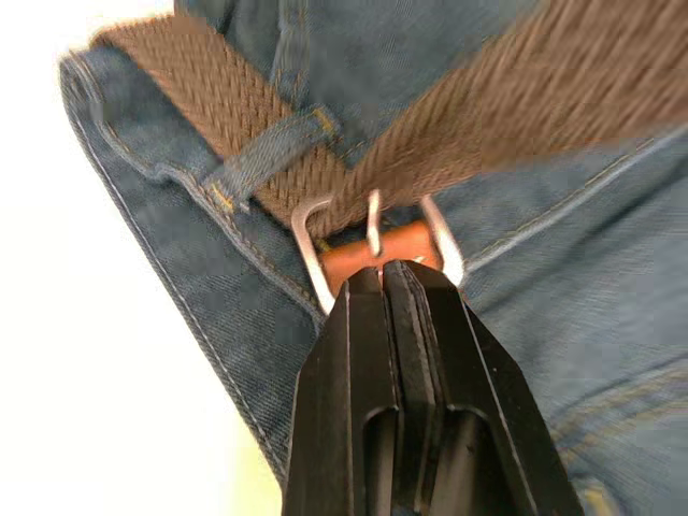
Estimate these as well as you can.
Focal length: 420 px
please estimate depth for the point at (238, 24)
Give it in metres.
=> I'd say 0.174m.
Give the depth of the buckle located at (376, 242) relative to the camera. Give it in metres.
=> I'd estimate 0.112m.
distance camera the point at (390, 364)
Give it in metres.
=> It's about 0.061m away.
